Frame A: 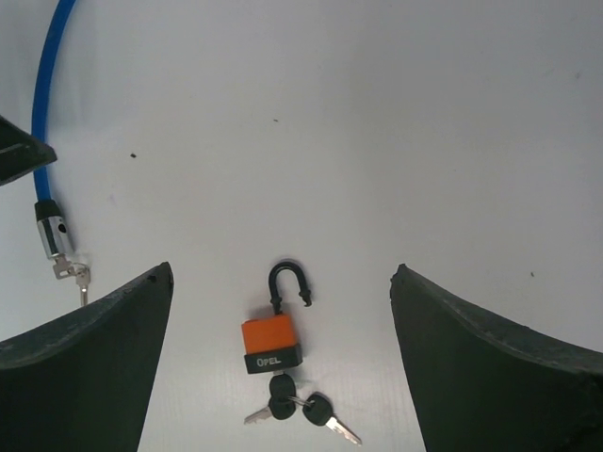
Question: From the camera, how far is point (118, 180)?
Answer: 39.2 cm

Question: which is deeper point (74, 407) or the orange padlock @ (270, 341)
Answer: the orange padlock @ (270, 341)

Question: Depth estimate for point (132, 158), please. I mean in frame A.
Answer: 38.7 cm

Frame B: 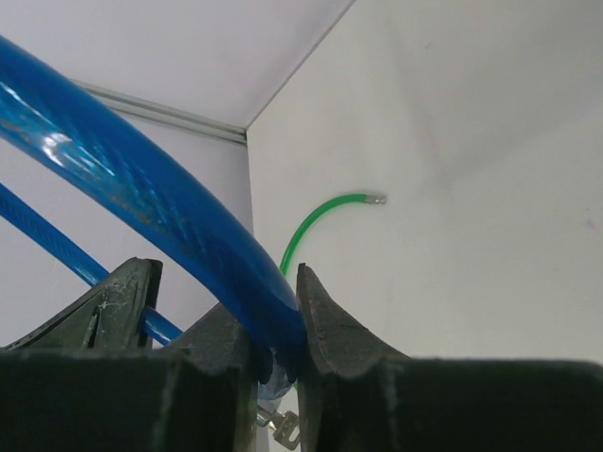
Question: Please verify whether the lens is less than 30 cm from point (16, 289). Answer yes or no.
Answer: no

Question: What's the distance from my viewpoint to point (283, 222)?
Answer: 70.9 cm

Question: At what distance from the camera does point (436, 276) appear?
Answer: 43.3 cm

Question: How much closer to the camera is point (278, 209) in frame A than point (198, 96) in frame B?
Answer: 46.7 cm

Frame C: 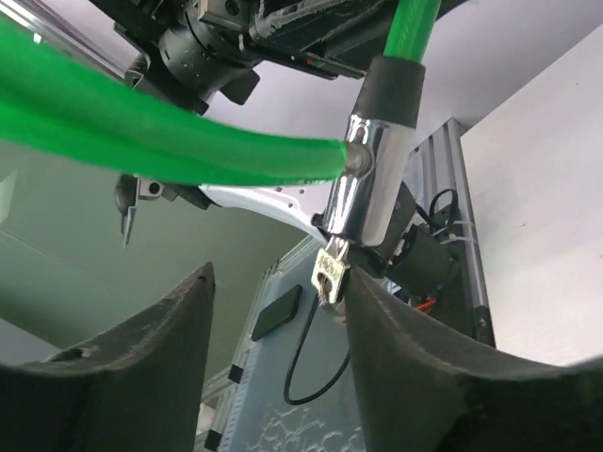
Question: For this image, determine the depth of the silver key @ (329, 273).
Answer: 14.0 cm

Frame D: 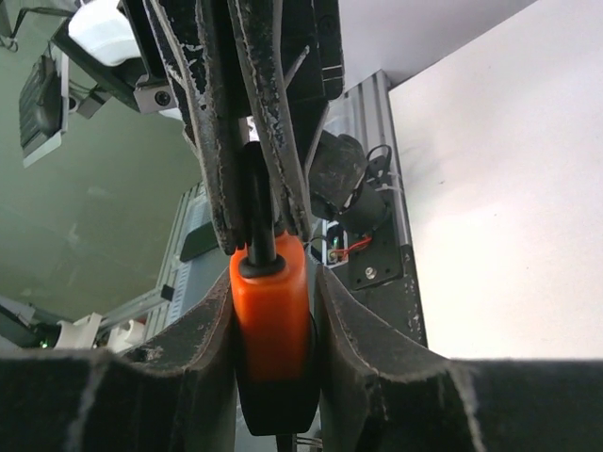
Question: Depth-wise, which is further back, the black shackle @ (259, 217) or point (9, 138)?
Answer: point (9, 138)

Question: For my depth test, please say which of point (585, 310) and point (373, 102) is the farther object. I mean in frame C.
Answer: point (585, 310)

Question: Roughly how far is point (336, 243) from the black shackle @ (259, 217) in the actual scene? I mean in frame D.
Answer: 48.1 cm

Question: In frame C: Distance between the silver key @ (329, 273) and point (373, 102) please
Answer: 5.8 cm

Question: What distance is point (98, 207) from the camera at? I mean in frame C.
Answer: 126.7 cm

